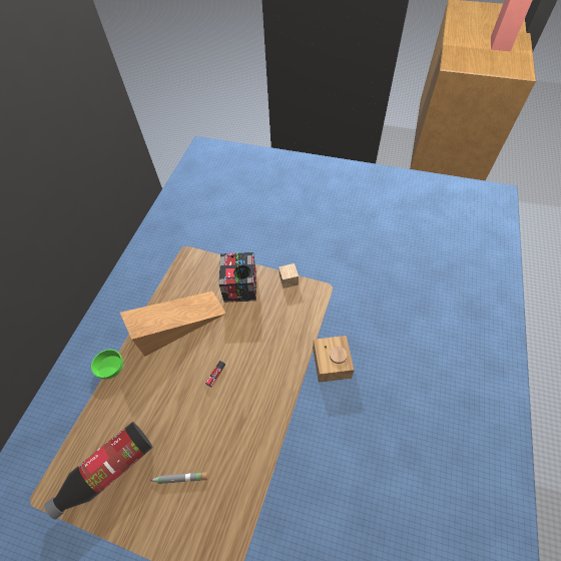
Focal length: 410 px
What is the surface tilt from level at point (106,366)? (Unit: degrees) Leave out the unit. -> 1
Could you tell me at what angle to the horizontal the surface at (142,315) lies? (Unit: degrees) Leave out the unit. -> 23
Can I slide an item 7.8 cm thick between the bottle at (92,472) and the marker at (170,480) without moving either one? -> No
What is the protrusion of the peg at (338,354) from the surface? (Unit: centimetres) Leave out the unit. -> 0.7
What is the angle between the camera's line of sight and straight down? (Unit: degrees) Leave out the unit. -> 34
